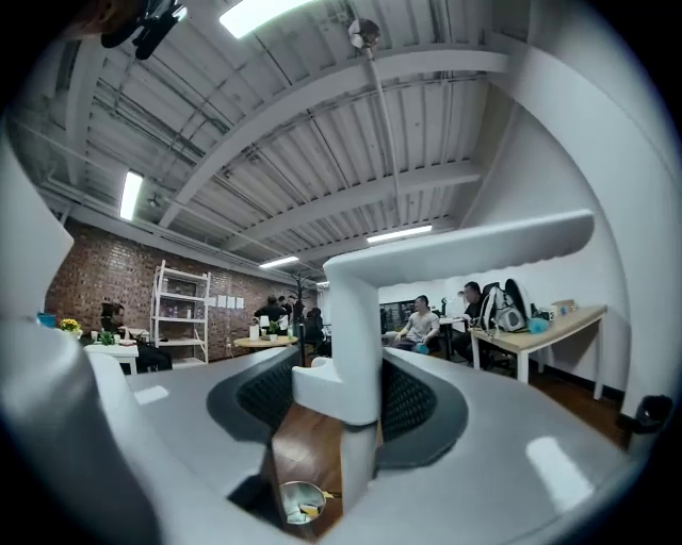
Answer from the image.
foreground pick, the spot at (x=234, y=165) vs the spot at (x=246, y=278) ... spot at (x=234, y=165)
distant one of the spot at (x=444, y=333), the spot at (x=222, y=354) ... spot at (x=222, y=354)
distance from the spot at (x=317, y=137) to the spot at (x=246, y=278) (feet) ... 14
the spot at (x=356, y=228) distance to camera (feet) ... 12
depth offset the spot at (x=258, y=287) relative to the spot at (x=317, y=137) (feet) ... 11
range the spot at (x=444, y=333) to the spot at (x=258, y=287) (feet) ... 17
